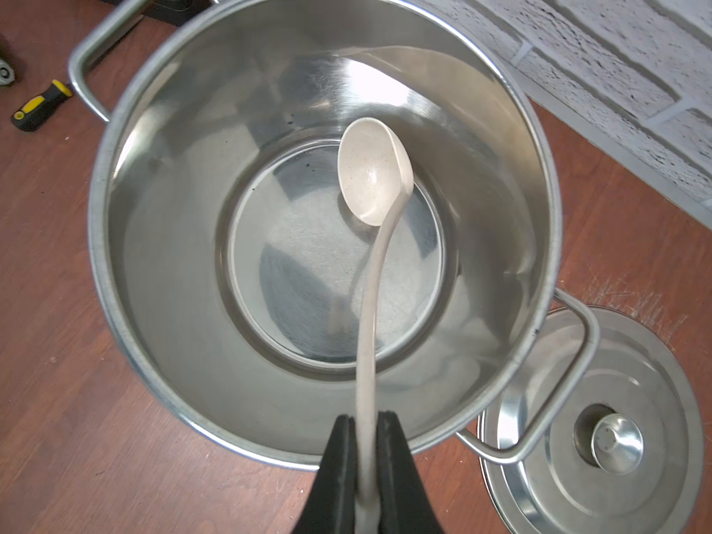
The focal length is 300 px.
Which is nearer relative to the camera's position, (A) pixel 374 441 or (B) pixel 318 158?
(A) pixel 374 441

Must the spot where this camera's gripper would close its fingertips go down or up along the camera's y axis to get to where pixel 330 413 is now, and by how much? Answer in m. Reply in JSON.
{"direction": "down", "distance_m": 0.060}

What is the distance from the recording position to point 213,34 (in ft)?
0.61

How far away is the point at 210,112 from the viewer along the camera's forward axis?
0.23 metres

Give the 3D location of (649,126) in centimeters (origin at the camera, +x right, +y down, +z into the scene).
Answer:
(35.6, -15.9, 34.4)

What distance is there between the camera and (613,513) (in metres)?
0.30

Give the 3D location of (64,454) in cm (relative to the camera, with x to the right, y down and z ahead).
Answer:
(-28.1, 16.9, 30.4)

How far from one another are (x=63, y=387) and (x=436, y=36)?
43.8cm

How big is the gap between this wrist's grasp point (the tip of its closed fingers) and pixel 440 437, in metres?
0.08

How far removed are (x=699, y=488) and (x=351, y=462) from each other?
1.613 ft

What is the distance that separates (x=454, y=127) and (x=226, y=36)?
16.9 centimetres

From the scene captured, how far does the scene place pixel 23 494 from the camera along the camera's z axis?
11.77 inches

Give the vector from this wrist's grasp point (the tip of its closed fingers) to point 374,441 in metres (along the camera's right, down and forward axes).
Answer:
(0.000, -0.005, -0.013)

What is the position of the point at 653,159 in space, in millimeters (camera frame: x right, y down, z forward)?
(389, -131, 372)

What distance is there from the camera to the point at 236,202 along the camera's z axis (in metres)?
0.33

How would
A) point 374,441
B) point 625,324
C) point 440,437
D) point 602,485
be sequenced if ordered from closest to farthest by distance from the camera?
point 374,441
point 440,437
point 602,485
point 625,324

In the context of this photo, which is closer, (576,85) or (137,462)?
(137,462)

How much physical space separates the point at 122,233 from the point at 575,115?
0.50m

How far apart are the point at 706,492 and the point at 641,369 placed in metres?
0.15

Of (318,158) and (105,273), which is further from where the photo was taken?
(318,158)

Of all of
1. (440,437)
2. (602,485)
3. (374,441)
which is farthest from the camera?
(602,485)

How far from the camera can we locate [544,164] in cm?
17.3

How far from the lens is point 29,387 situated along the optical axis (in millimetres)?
308

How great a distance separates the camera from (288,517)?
307 millimetres

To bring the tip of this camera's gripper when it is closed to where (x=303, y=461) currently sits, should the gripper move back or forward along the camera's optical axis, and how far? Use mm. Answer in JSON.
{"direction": "forward", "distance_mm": 57}

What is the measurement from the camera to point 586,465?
306mm

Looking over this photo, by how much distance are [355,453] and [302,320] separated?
24.3 cm
